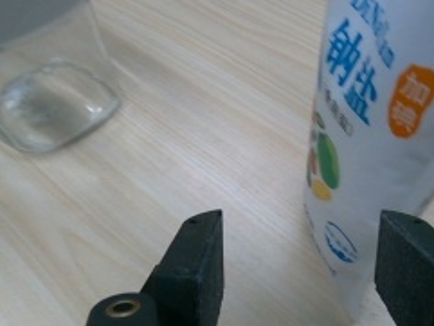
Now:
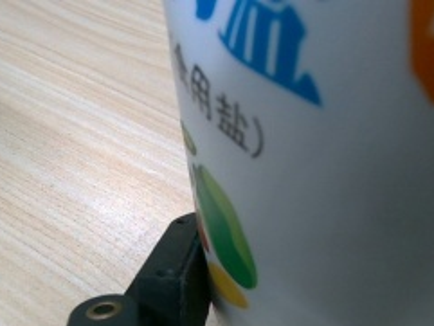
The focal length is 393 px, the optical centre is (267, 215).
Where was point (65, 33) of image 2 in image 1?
[209, 20]
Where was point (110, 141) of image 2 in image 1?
[242, 103]
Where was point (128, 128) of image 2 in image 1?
[254, 95]
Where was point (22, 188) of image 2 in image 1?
[189, 128]
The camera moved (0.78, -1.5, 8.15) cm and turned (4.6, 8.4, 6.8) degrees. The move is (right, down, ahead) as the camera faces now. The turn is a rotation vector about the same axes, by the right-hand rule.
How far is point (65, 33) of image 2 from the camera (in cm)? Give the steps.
Same point in image 1: (209, 20)
Lens distortion: small
With the camera's turn undone = (209, 20) rotated by (-4.6, -8.4, -6.8) degrees = (130, 63)
Parallax in x = 130 - 65 = 65 px
Pixels from centre = 130 - 267 = -137 px
Depth = (focal length * move right - pixels from centre * move ahead) / parallax = (393 * 0.78 - (-137) * 8.15) / 65 = (306.54 - (-1116.55)) / 65 = 1423.09 / 65 = 21.9 cm
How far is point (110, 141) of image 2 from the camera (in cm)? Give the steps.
Same point in image 1: (242, 103)
Lens distortion: small
With the camera's turn undone = (242, 103) rotated by (-4.6, -8.4, -6.8) degrees = (173, 141)
Parallax in x = 173 - 110 = 63 px
Pixels from centre = 173 - 267 = -94 px
Depth = (focal length * move right - pixels from centre * move ahead) / parallax = (393 * 0.78 - (-94) * 8.15) / 63 = (306.54 - (-766.1)) / 63 = 1072.64 / 63 = 17.0 cm
